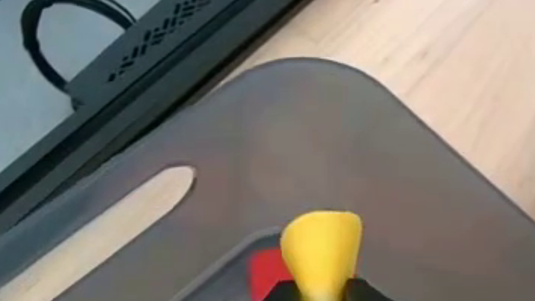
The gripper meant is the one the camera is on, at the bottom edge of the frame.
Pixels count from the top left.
Tell me if the tool tip is pointed at the yellow spatula at pixel x=321, y=235 with no more than 2.7 centimeters of miss. -> Yes.
